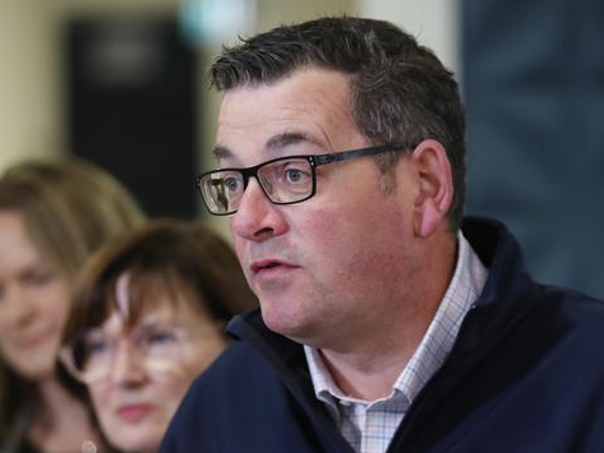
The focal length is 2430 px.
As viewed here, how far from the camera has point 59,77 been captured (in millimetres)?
19176

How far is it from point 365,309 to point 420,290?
0.15 m

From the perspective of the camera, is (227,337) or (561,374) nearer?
(561,374)

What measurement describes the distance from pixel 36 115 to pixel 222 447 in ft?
32.4

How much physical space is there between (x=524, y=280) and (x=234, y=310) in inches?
47.7

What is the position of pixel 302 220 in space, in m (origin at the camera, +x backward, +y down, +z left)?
(-3.15, -0.01, 0.00)

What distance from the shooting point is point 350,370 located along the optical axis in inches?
134

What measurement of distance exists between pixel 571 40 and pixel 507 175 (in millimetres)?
407

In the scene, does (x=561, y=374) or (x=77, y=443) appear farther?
(x=77, y=443)

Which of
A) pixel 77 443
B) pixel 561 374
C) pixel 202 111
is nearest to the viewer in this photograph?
pixel 561 374

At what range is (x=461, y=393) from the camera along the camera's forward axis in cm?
316

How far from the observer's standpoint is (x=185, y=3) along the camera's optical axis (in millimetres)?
19118

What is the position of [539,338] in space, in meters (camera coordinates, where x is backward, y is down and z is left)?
(-3.21, 0.15, -0.31)

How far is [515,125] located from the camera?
6663 millimetres

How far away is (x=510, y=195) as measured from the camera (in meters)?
6.64

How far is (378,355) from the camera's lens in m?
3.34

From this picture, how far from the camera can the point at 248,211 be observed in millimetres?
3183

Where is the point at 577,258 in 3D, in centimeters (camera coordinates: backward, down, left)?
(-662, 9, -75)

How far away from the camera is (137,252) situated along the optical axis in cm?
454

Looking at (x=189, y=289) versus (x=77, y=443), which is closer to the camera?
(x=189, y=289)

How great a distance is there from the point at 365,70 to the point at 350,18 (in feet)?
0.48

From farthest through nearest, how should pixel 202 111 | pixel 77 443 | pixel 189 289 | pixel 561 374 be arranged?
pixel 202 111, pixel 77 443, pixel 189 289, pixel 561 374

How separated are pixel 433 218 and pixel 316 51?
29 centimetres
